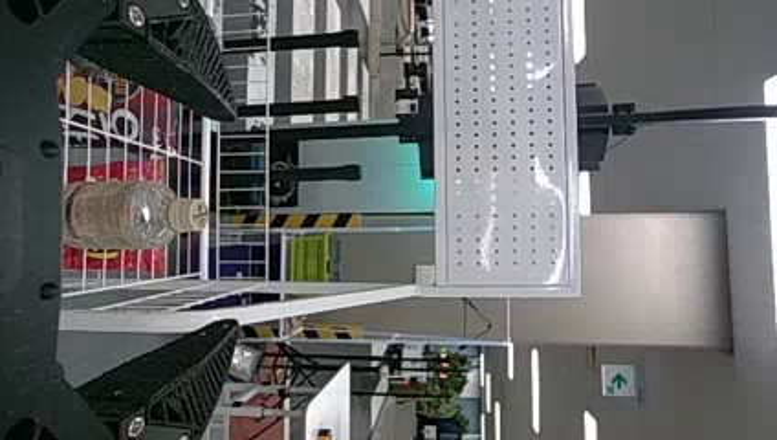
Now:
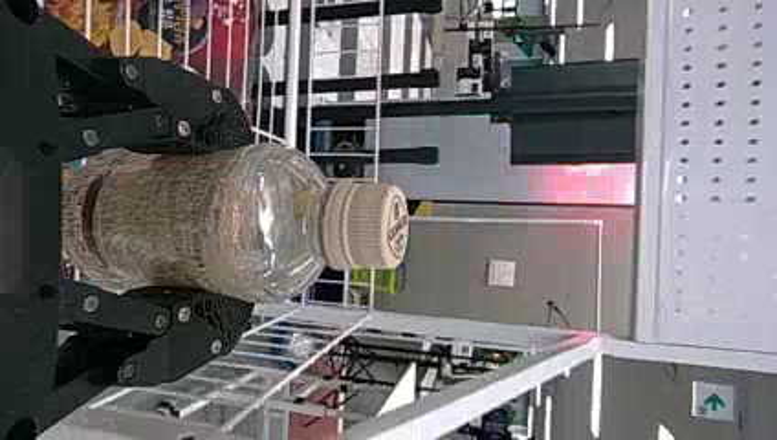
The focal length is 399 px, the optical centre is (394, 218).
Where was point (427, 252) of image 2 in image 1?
[360, 261]
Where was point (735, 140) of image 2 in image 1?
[486, 155]
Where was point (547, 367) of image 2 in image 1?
[362, 294]
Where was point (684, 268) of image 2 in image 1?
[462, 236]
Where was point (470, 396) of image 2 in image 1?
[298, 300]
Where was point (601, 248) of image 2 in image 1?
hidden
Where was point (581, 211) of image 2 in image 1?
hidden
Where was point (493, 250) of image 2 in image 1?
[418, 256]
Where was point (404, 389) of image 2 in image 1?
[337, 384]
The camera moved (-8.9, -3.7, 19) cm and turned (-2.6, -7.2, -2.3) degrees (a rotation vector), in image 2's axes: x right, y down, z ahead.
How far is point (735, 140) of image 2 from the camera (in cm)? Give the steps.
In image 1: (486, 155)
Lens distortion: small
With the camera's turn undone = (486, 155) rotated by (2.6, 7.2, 2.3) degrees = (545, 138)
Shift in x = 545 − 735 = -190 px
Pixels from centre = 545 − 394 = 151 px
Depth = (focal length × move right − pixels from centre × move ahead) / shift = (399 × (-8.9) − 151 × 19) / (-190) = (-3551.1 − 2869) / (-190) = -6420.1 / (-190) = 33.8 cm
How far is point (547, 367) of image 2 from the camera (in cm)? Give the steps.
In image 1: (362, 294)
Lens distortion: small
With the camera's turn undone = (362, 294) rotated by (2.6, 7.2, 2.3) degrees = (410, 275)
Shift in x = 410 − 547 = -137 px
Pixels from centre = 410 − 394 = 16 px
Depth = (focal length × move right − pixels from centre × move ahead) / shift = (399 × (-8.9) − 16 × 19) / (-137) = (-3551.1 − 304) / (-137) = -3855.1 / (-137) = 28.1 cm
